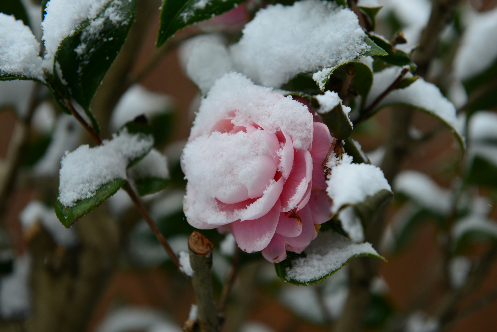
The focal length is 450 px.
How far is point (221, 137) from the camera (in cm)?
18.9
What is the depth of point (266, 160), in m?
0.180
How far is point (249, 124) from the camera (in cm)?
19.0
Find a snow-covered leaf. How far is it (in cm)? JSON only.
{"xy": [321, 259], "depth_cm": 19.8}
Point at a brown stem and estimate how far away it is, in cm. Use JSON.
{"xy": [133, 196], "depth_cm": 22.0}
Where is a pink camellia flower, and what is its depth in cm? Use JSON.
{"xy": [257, 168], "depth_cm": 18.0}
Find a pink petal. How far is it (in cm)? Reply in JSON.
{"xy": [320, 154], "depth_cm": 18.3}
